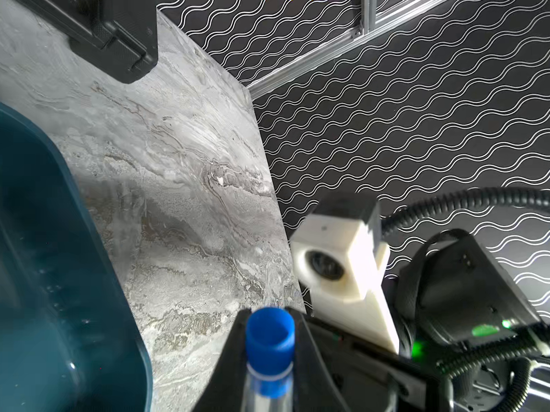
depth from camera for the spot at pixel (x=348, y=128)
~27.3 inches
How far apart, point to point, are the spot at pixel (x=397, y=124) and the spot at pixel (x=470, y=118)?
~6.4 inches
How far is the spot at pixel (x=498, y=340) located from the spot at pixel (x=348, y=128)?
~24.3 inches
what is distance of the spot at pixel (x=336, y=214) to the camera
~4.7 inches
